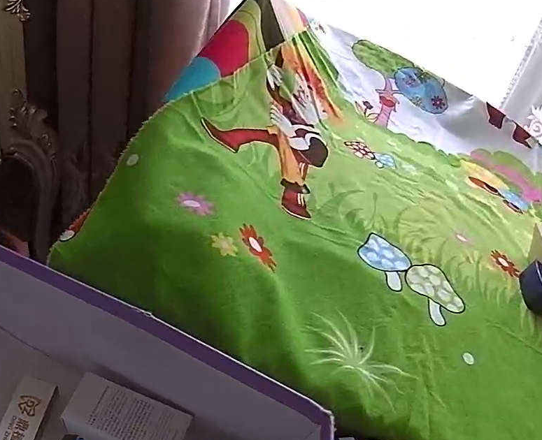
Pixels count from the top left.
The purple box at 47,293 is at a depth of 25cm.
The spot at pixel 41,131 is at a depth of 63cm.
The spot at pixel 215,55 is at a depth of 36cm.
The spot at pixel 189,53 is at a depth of 61cm.
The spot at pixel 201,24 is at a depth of 59cm.
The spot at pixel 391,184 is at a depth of 45cm.
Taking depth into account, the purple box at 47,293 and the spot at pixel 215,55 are 24cm apart.
